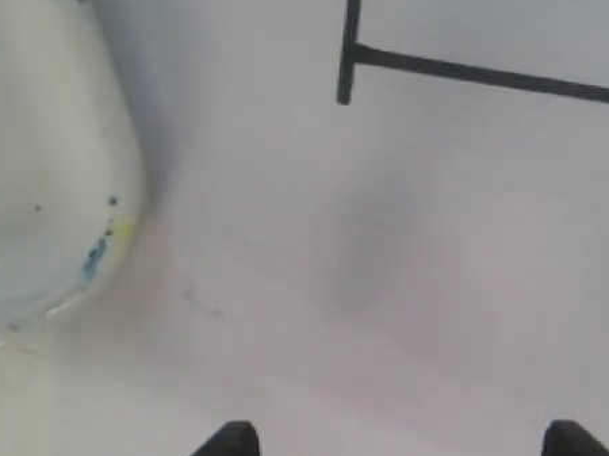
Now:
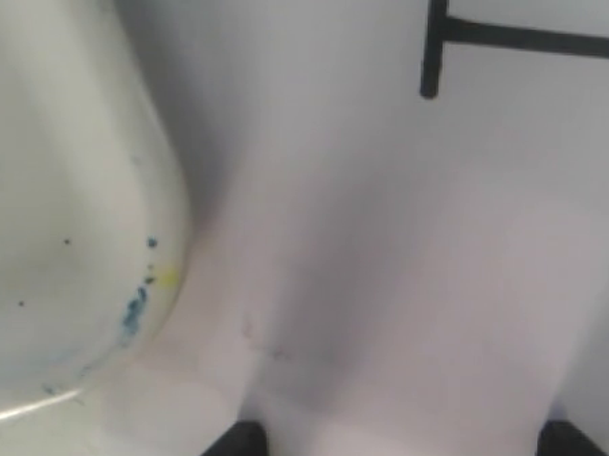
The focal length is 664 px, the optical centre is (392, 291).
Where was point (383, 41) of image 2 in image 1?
[310, 60]
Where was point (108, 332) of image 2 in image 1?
[69, 278]
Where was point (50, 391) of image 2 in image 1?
[15, 328]
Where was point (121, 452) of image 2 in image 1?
[66, 402]
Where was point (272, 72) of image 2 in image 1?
[221, 78]
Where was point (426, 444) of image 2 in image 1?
[338, 397]
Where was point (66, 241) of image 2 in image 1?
[37, 207]
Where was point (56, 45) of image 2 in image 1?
[49, 43]
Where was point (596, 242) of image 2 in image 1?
[475, 225]
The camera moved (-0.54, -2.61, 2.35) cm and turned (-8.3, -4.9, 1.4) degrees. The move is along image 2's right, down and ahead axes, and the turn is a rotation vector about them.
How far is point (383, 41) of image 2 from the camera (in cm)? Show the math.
Same point in image 1: (310, 60)
Lens distortion: small
Without the rotation = (310, 60) rotated by (8.3, 4.9, -1.4) degrees = (357, -51)
Disparity in y = -51 - 41 = -92 px
Pixels from centre = -51 - 291 = -342 px
Depth = (focal length * move down - pixels from centre * move ahead) / disparity = (664 * (-2.61) - (-342) * 2.35) / (-92) = (-1733.04 - (-803.7)) / (-92) = -929.34 / (-92) = 10.1 cm
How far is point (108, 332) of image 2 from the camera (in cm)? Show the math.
Same point in image 1: (69, 278)
Lens distortion: small
Without the rotation = (69, 278) rotated by (8.3, 4.9, -1.4) degrees = (132, 190)
Disparity in y = 190 - 332 = -142 px
Pixels from centre = 190 - 291 = -101 px
Depth = (focal length * move down - pixels from centre * move ahead) / disparity = (664 * (-2.61) - (-101) * 2.35) / (-142) = (-1733.04 - (-237.35)) / (-142) = -1495.69 / (-142) = 10.5 cm
